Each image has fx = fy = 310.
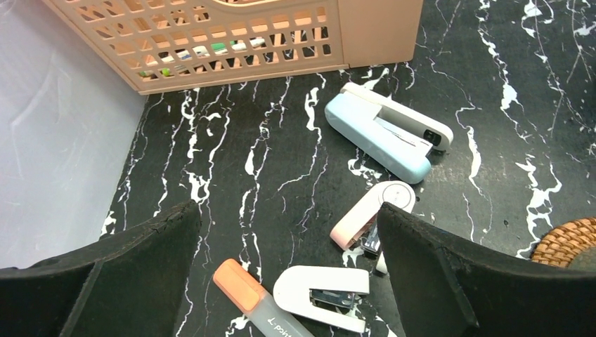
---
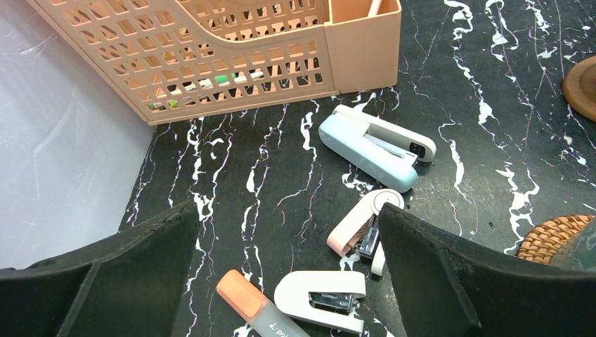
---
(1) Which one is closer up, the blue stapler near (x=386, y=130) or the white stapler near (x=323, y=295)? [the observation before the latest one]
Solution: The white stapler
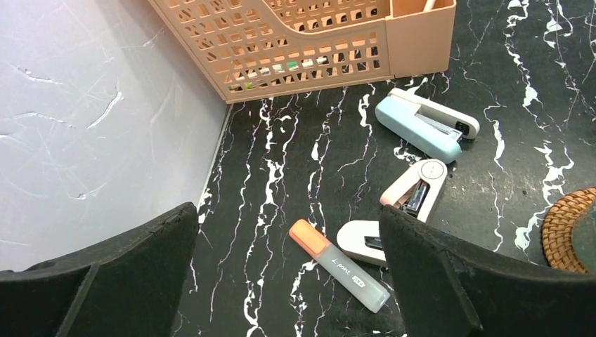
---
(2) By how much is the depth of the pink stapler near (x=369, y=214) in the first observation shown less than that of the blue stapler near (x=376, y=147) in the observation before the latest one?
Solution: 4.4 cm
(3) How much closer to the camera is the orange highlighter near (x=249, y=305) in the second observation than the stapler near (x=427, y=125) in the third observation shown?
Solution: 8.0 cm
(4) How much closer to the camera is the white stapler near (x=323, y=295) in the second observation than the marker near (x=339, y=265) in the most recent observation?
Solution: 6.8 cm
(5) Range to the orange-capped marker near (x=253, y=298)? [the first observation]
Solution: Approx. 22.5 cm
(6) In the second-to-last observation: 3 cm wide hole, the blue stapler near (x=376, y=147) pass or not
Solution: No
